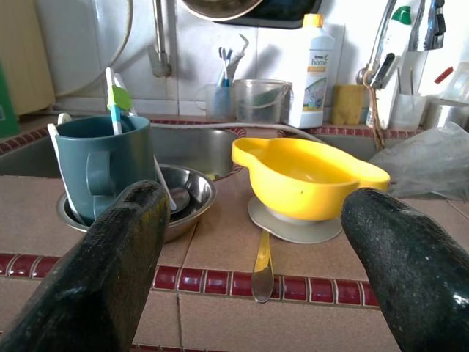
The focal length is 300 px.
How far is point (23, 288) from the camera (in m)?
0.233
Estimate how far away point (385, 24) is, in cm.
60.2
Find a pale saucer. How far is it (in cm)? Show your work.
Position in the image: (290, 224)
Endpoints: (248, 213), (337, 235)
Span in the image = √((337 - 248)² + (235 - 213)²) = 92 px
True span ≈ 8.6 cm
Distance = focal length · true span / span in the image = 300 · 8.6 / 92 = 28.0 cm
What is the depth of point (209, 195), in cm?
29.7
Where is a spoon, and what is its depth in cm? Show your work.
Position in the image: (263, 268)
Endpoints: (253, 266), (272, 266)
Span in the image = 272 - 253 = 19 px
True span ≈ 1.4 cm
Distance = focal length · true span / span in the image = 300 · 1.4 / 19 = 22.1 cm
